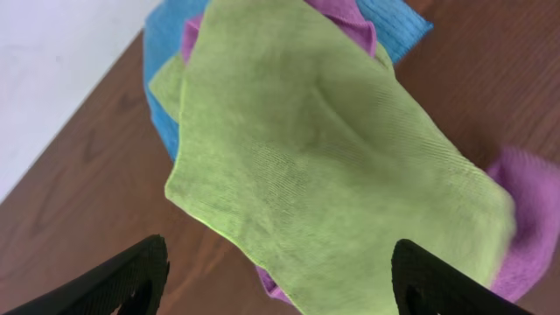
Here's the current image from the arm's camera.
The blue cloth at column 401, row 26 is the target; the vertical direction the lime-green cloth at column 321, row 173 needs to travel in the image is up.
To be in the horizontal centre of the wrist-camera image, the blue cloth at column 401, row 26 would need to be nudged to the left.
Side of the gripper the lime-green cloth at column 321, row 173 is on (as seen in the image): right
